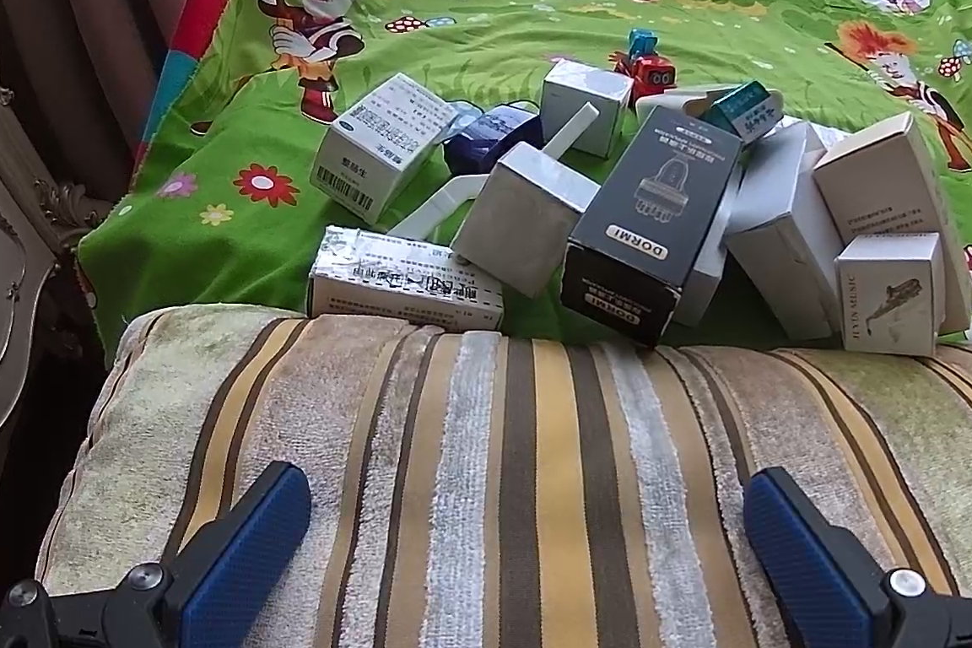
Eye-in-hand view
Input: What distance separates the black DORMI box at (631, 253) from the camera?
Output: ~153 millimeters
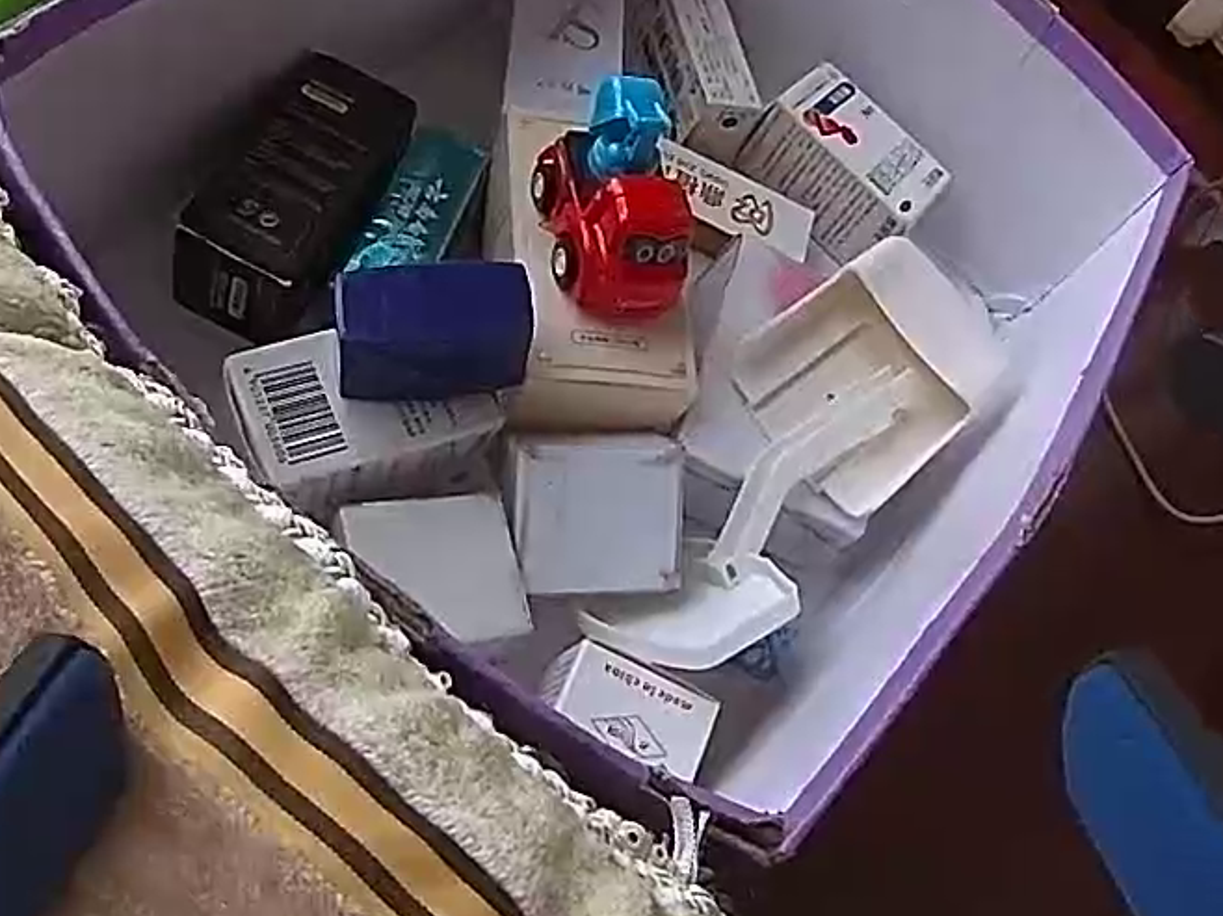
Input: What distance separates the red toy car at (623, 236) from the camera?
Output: ~297 millimeters
